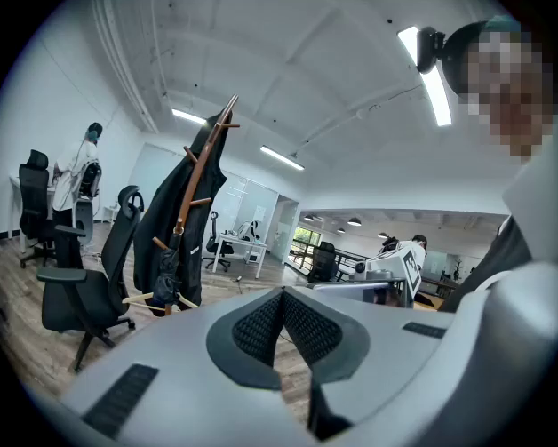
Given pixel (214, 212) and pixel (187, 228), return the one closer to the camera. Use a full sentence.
Pixel (214, 212) and pixel (187, 228) differ in depth, and the closer of them is pixel (187, 228).
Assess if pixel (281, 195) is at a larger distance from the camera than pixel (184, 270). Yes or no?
Yes.
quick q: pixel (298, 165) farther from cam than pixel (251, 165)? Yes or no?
No.
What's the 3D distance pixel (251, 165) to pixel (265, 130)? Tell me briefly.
The distance from pixel (251, 165) to pixel (265, 130) is 1.18 meters.
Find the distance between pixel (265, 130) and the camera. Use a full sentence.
From the look of it, pixel (265, 130) is 3.20 meters from the camera.
